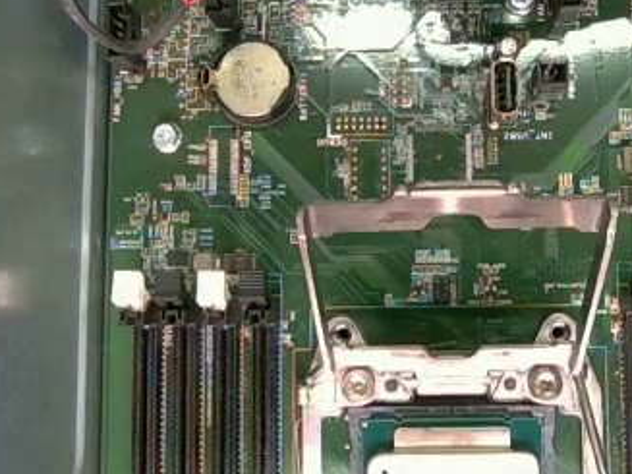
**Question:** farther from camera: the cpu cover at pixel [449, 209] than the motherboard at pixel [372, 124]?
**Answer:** Nope.

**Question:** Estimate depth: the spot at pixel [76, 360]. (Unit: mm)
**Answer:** 201 millimeters.

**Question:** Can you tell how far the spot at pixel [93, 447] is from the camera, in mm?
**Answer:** 204 millimeters.

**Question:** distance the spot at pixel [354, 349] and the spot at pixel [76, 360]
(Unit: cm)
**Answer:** 7.0 centimeters.

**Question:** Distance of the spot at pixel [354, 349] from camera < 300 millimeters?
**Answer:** Yep.

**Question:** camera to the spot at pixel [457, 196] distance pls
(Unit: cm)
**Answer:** 14.0 centimeters.

